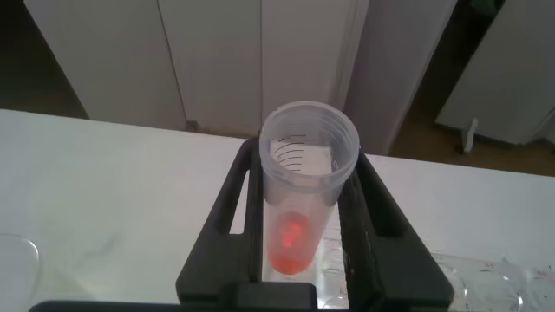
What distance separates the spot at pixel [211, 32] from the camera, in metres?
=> around 1.075 m
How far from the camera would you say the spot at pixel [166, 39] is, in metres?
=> around 1.171 m
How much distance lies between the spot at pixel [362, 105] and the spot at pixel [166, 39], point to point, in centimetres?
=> around 85.3 cm
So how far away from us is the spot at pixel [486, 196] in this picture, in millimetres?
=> around 343 mm
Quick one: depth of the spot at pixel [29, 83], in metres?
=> around 1.757 m
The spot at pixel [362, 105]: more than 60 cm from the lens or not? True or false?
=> true
